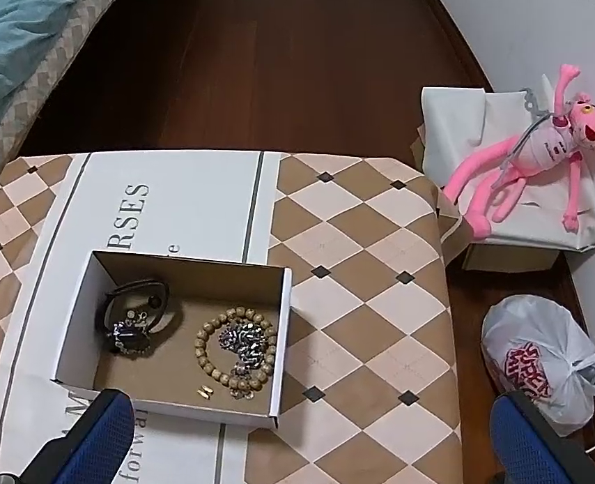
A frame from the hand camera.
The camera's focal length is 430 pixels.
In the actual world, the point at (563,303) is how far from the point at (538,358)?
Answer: 30.2 cm.
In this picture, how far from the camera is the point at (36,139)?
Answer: 117.4 cm.
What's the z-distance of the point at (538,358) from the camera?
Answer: 63.8 cm.
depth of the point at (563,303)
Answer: 85.4 cm.
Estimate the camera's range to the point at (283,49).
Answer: 141.6 cm.
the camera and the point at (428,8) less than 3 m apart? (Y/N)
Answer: Y.
